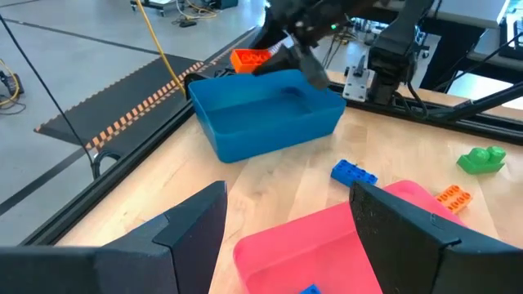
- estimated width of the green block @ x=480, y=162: 4.5 centimeters
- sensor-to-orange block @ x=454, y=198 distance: 38.7 centimeters
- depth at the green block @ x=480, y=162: 44.5 centimeters
